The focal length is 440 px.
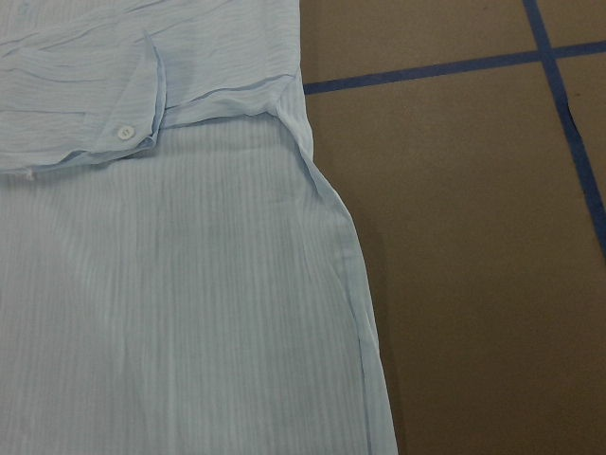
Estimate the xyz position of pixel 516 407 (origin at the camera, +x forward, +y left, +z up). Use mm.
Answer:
(246, -120, -102)

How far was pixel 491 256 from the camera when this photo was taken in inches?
10.90

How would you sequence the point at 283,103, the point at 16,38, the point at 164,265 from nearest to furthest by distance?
the point at 164,265, the point at 283,103, the point at 16,38

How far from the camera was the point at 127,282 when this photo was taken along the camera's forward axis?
0.30m

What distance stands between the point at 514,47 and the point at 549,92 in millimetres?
45

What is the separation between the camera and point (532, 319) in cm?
26.1

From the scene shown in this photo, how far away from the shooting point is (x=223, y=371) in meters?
0.27

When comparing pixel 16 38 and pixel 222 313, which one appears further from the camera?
pixel 16 38

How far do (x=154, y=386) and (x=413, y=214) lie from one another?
0.655 ft

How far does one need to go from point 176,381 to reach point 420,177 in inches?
8.21

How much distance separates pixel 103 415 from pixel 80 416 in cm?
1.5

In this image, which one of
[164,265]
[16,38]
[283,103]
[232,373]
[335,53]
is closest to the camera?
[232,373]

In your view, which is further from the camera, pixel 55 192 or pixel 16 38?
pixel 16 38

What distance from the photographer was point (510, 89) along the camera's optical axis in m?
0.32

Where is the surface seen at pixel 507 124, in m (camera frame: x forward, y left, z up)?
(0.307, -0.142, 0.071)

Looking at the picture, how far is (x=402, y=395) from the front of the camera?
256mm

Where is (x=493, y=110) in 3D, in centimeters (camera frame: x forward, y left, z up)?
(31.2, -13.5, 8.3)

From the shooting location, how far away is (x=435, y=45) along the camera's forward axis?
339mm

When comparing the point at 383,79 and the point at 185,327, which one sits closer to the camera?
the point at 185,327

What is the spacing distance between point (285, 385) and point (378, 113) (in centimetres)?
20.1

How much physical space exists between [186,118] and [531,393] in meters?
0.30

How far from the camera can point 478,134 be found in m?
0.31

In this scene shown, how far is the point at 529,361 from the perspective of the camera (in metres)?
0.25
